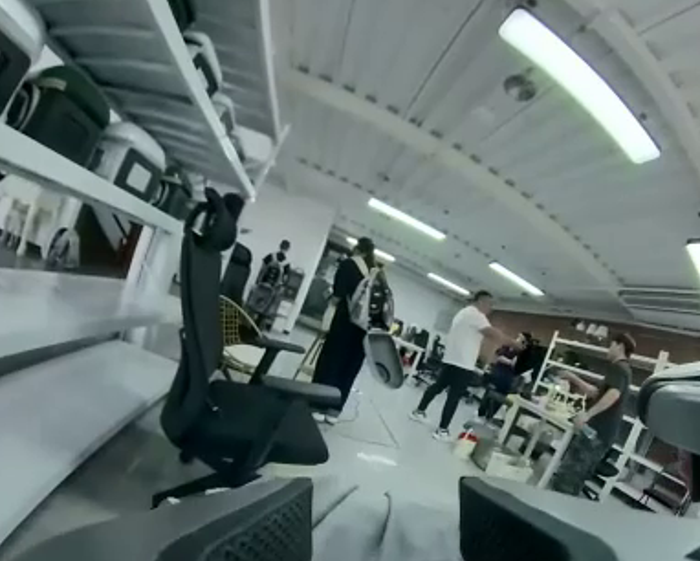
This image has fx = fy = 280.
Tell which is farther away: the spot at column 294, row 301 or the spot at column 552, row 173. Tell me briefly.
Looks like the spot at column 294, row 301.
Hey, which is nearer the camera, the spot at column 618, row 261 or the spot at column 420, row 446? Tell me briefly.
Closer: the spot at column 420, row 446
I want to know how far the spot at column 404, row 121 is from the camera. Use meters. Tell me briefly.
That's 2.66 m.
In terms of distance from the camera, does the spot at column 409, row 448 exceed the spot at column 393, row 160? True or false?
False
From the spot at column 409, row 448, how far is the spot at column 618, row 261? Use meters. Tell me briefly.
Estimated: 3.50 m.
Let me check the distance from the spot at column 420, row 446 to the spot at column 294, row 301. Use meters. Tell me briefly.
Around 3.79 m, point to point.
